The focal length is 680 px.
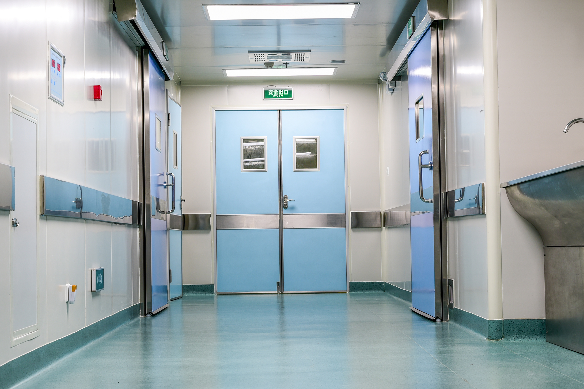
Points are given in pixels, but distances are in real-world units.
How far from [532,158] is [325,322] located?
2.14 metres

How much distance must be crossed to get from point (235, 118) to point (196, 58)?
142 cm

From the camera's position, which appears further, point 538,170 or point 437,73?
point 437,73

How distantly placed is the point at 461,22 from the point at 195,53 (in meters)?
3.37

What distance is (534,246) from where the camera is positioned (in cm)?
439

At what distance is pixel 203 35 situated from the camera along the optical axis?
682 cm

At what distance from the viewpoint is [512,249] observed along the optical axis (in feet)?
14.4

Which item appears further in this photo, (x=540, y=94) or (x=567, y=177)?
(x=540, y=94)

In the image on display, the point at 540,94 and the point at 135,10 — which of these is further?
the point at 135,10

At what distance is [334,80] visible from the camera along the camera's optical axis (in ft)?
29.3

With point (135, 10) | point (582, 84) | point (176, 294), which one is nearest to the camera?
point (582, 84)

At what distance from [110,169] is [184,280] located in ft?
13.2

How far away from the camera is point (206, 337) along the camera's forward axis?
4.74 m

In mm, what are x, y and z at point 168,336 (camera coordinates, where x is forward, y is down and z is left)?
(4779, 1007, 872)

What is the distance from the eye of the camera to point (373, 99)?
9.03 metres

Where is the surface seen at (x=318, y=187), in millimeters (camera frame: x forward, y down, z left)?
(8950, -94, -344)

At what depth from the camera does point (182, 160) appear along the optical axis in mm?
8855

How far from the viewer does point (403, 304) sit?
704 centimetres

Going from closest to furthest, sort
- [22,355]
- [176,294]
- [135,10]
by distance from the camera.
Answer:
[22,355] → [135,10] → [176,294]

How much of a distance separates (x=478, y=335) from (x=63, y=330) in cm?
268

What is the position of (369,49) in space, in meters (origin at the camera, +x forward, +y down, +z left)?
(7.47, -1.61, -0.86)

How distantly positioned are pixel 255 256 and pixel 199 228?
815mm

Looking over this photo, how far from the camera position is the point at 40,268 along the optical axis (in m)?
3.45
